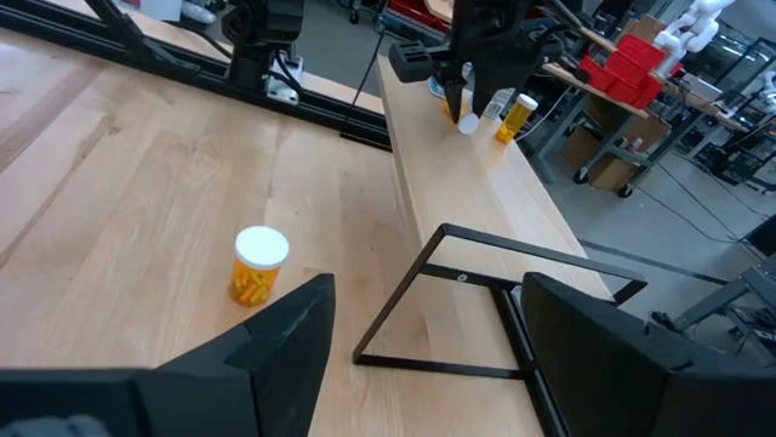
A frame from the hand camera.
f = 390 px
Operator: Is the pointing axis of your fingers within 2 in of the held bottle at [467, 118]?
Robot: No.
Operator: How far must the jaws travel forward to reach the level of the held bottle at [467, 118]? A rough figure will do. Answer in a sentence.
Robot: The fingertips would draw even with the held bottle at [467, 118] after a forward move of 16 in.
